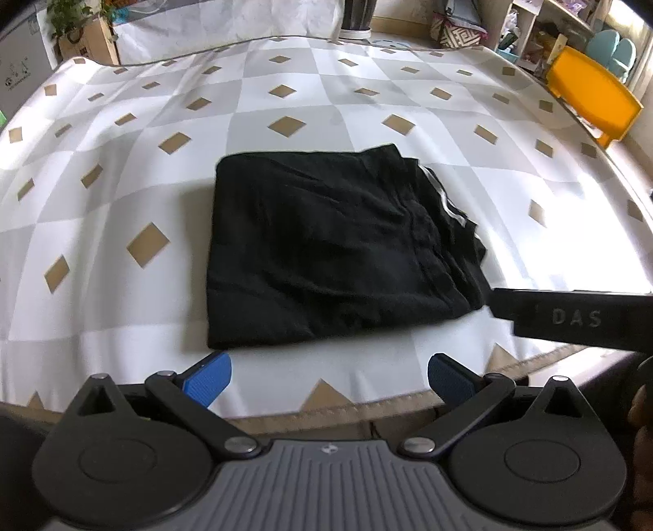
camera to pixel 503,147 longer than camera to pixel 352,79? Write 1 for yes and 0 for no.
0
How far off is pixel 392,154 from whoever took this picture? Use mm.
317 millimeters
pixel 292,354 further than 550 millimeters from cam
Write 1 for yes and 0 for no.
0
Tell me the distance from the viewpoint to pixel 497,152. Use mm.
418 millimeters
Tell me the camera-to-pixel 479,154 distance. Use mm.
405 millimeters
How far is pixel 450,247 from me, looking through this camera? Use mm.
298 millimeters
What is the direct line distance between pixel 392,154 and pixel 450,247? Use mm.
122 millimeters
